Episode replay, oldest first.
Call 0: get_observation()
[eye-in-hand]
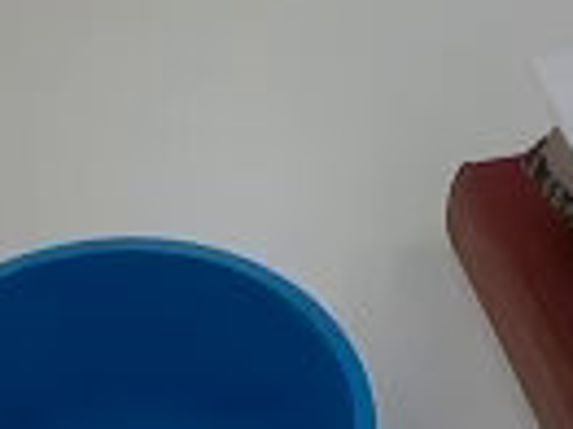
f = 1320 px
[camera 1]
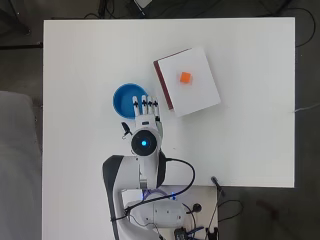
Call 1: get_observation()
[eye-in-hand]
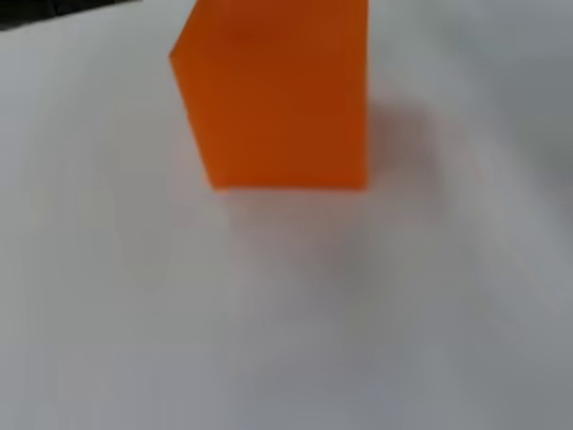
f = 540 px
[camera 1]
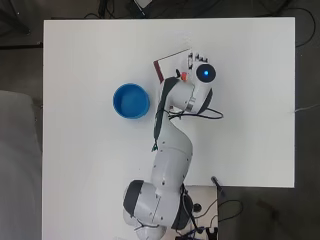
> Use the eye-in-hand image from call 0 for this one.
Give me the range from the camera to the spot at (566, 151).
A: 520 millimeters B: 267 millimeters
A
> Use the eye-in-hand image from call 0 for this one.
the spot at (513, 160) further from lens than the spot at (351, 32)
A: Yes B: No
B
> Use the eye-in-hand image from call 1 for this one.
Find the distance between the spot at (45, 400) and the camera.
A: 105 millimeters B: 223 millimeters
A
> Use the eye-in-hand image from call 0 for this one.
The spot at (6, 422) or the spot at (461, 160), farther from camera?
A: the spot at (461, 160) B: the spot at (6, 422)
A
